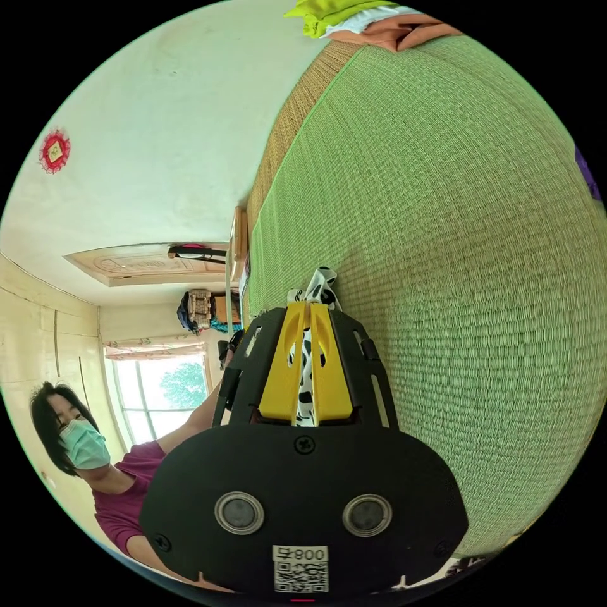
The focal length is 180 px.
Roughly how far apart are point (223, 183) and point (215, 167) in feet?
0.383

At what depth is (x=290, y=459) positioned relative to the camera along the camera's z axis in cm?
4.0

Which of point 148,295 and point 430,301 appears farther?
point 148,295

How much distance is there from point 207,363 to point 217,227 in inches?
105.10

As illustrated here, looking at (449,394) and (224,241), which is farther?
(224,241)

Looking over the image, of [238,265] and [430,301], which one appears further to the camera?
[238,265]

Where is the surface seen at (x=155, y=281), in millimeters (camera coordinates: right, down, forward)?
(-1891, -357, 1788)

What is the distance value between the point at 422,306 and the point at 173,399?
161.05 inches

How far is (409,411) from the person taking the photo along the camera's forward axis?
0.464ft

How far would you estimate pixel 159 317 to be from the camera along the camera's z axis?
2568 millimetres

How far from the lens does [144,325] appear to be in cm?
242.7

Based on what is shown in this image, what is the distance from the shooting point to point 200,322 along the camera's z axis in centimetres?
222.4

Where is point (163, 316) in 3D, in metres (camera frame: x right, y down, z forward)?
(-2.501, 0.136, 2.603)

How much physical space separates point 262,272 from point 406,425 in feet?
1.977

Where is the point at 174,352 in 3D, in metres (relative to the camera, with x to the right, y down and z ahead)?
(-2.258, 0.772, 2.598)

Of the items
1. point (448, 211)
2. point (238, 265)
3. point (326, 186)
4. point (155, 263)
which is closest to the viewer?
point (448, 211)

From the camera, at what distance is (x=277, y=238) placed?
18.29 inches

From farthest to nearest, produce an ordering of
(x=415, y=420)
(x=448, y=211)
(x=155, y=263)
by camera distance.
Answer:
(x=155, y=263) > (x=415, y=420) > (x=448, y=211)

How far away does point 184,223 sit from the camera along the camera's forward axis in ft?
3.086

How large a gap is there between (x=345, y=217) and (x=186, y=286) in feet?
8.234

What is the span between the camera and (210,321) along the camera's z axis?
239.5cm

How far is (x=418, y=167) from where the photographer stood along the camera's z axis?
0.114 metres

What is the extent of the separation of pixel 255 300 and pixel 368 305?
64.8 centimetres
